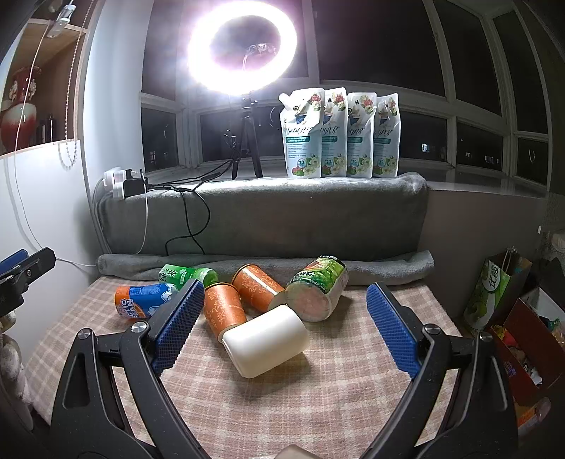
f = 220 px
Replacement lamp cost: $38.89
**Question:** How far apart, point to point, are the grey blanket at column 300, row 219 and the spot at column 265, row 345?
**Answer:** Approximately 25.2 cm.

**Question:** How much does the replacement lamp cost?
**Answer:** $38.89

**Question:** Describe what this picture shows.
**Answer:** A gripper reaches towards several cans lying on a checked cloth, with a row of standing pouches and a lit lamp on a ledge behind them, in front of dark windows.

**Question:** How far does the camera sit from the grey blanket at column 300, row 219?
**Answer:** Approximately 41.8 cm.

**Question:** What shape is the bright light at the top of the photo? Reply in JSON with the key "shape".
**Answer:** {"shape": "ring"}

**Question:** Depth estimate for the spot at column 265, row 345, please.
**Answer:** Approximately 22.2 cm.

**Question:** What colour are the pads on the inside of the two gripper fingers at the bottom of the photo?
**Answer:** Blue

